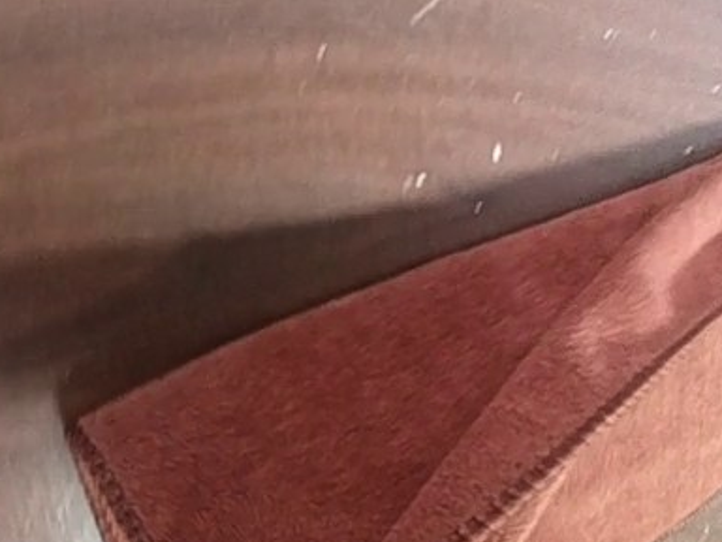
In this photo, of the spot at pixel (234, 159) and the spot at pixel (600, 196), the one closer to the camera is the spot at pixel (234, 159).
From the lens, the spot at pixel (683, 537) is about 28.7 cm away.
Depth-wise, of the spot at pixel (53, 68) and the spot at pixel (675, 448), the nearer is the spot at pixel (53, 68).
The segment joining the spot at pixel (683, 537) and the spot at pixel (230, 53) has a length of 31.1 cm.
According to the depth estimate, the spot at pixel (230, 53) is 17.6 cm from the camera.
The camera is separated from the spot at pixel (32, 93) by 15.1 cm.
